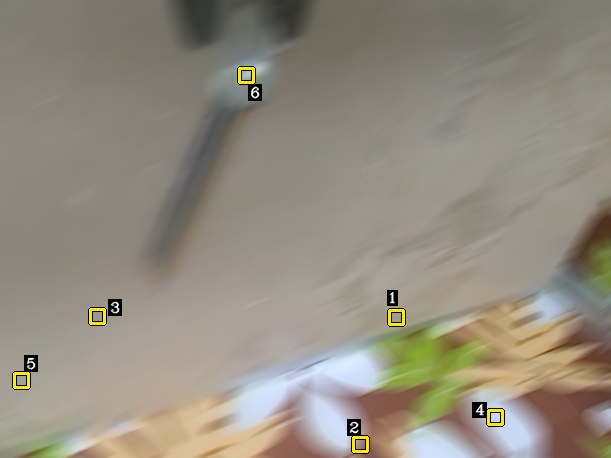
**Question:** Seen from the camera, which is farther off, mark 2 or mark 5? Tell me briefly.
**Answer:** That would be mark 2.

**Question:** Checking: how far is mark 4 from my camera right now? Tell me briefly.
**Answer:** I'd say 0.732m.

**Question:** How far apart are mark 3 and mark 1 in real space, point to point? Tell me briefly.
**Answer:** Approximately 0.378m.

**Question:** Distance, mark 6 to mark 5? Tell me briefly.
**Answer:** It comes to 0.446m.

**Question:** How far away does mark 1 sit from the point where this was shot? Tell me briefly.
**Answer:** Looks like 0.735m.

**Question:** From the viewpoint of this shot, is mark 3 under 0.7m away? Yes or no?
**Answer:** Yes.

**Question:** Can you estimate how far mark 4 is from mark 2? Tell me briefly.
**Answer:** Roughly 0.185m.

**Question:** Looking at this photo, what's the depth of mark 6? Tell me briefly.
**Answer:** Somewhere near 0.099m.

